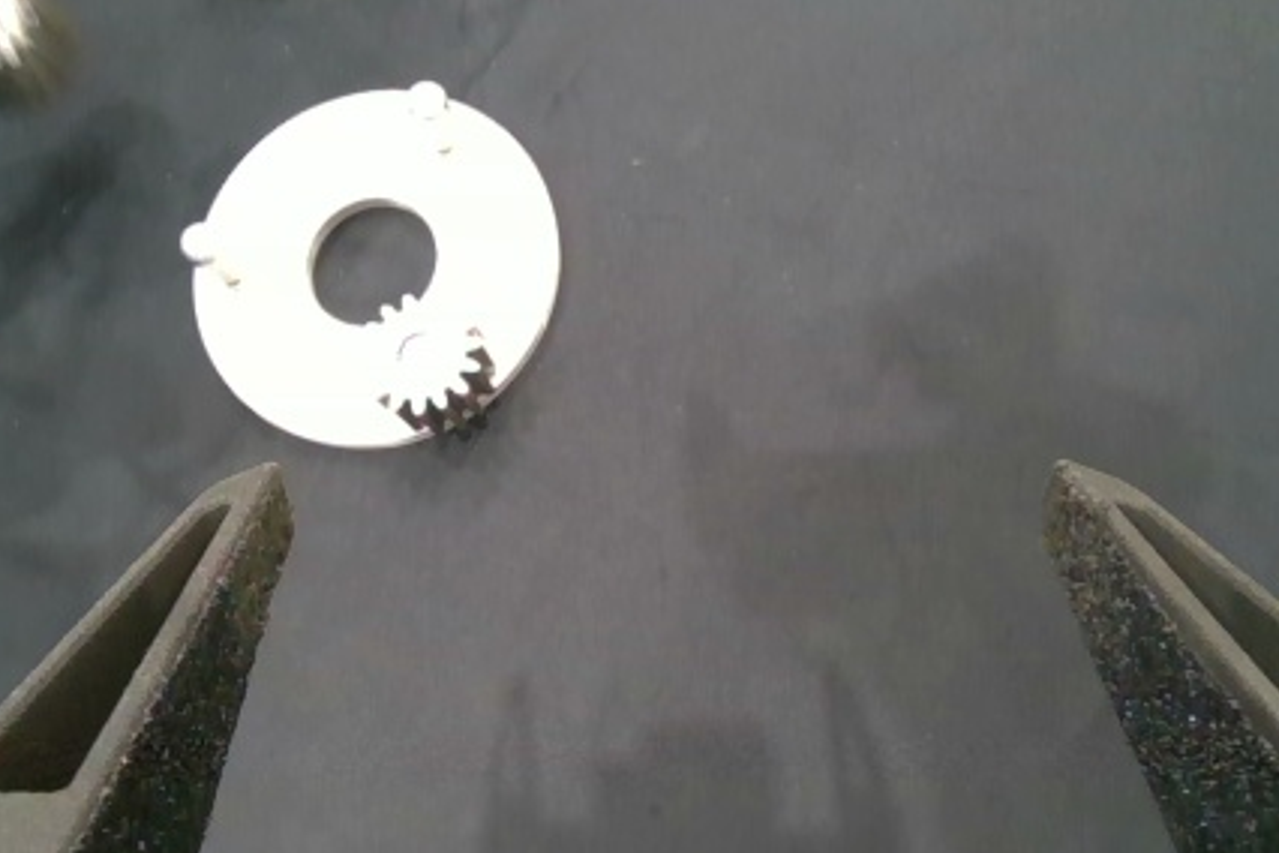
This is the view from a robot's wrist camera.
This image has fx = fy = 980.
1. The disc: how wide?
~0.138 m
